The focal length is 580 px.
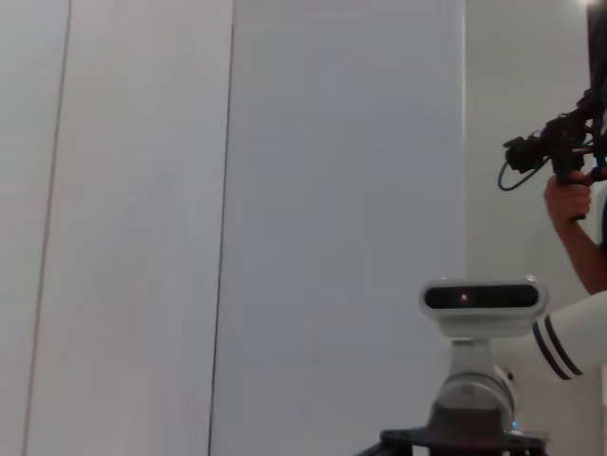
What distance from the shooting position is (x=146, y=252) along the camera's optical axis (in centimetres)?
74.7

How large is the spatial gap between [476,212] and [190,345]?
1329mm

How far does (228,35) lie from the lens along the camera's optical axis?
3.293ft

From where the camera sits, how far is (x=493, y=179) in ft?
6.32

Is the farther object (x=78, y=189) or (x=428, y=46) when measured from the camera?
(x=428, y=46)

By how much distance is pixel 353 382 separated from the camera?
86.3 centimetres

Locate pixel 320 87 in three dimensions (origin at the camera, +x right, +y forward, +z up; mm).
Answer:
(38, 961, 237)

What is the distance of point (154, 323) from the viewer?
0.76 m

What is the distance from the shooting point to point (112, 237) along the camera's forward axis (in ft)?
2.23

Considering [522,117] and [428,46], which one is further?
[522,117]

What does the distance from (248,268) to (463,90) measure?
44.1 centimetres

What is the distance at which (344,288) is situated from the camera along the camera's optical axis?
89.1 centimetres

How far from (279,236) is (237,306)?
5.18 inches

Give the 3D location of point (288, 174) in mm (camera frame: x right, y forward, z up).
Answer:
(-14, 948, 93)

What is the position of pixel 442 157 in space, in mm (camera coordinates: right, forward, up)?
(223, 890, 113)

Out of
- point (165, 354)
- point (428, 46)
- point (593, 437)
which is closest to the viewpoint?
point (165, 354)

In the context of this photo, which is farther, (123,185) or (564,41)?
(564,41)

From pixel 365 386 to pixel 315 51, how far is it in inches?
21.56

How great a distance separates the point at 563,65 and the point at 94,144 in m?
1.75

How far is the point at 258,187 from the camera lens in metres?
0.96

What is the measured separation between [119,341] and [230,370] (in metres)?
0.27

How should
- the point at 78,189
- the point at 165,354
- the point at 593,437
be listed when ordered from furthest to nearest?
the point at 593,437 → the point at 165,354 → the point at 78,189

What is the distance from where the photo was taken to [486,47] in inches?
79.31
